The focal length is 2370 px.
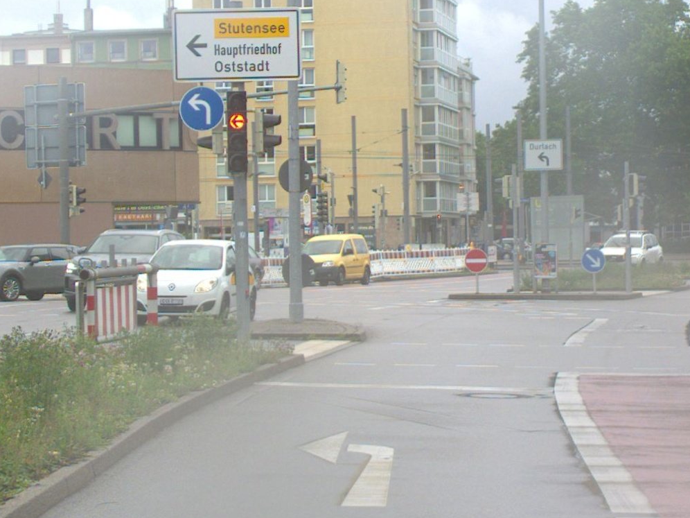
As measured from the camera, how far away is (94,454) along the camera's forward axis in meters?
14.8

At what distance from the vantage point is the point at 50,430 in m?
15.2

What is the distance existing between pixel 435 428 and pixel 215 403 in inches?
91.8

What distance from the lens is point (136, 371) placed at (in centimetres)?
1959

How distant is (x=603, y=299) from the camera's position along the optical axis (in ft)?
193

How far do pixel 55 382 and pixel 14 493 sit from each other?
3.55 m

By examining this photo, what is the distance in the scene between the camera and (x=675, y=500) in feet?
45.1

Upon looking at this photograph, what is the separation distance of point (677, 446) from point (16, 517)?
274 inches

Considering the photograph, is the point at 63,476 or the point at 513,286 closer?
the point at 63,476

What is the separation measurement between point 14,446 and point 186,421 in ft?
13.0

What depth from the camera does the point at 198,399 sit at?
19706mm

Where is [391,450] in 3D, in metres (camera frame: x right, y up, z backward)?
(0.34, -1.38, -17.17)

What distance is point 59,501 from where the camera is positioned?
41.7 ft

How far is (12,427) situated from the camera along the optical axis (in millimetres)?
14541

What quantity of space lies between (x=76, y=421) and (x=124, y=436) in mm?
624

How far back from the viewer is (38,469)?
13.9 meters

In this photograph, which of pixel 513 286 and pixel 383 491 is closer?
pixel 383 491

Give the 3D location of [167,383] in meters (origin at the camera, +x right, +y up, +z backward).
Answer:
(-1.47, -1.02, -19.65)

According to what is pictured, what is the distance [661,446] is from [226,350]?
323 inches

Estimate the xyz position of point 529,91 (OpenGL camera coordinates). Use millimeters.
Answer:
(4648, 4201, -59960)
